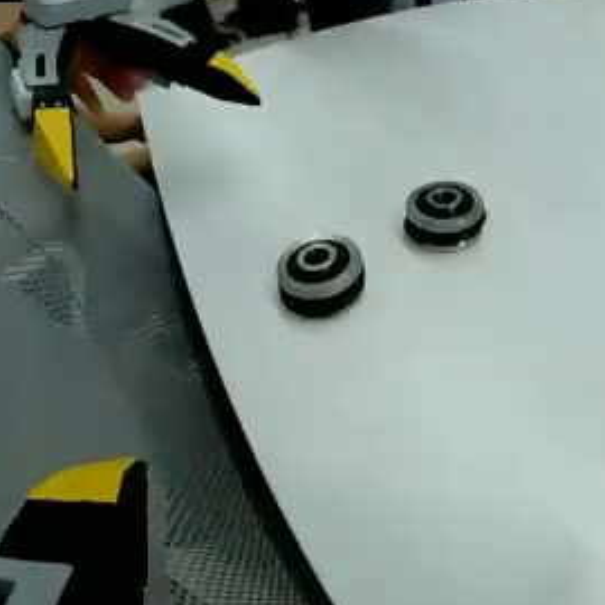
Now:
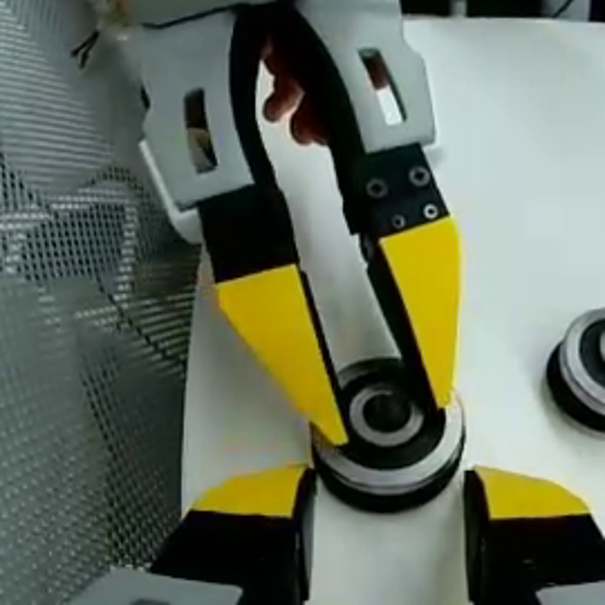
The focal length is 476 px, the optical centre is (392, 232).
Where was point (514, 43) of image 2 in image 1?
[350, 43]
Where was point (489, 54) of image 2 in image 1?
[332, 57]
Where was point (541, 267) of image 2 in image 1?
[389, 178]
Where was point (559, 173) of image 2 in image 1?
[393, 124]
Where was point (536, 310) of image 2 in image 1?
[391, 200]
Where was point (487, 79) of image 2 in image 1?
[333, 76]
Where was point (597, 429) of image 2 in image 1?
[440, 244]
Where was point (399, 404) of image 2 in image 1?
[320, 252]
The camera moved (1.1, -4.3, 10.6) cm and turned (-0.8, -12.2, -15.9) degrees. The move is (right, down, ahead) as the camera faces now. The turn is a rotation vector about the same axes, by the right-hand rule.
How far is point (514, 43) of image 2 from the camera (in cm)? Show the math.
Same point in image 1: (350, 43)
Lens distortion: too large to triangulate
Depth ~ 41.8 cm
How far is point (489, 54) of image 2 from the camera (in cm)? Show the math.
Same point in image 1: (332, 57)
Lens distortion: too large to triangulate
Depth ~ 38.5 cm
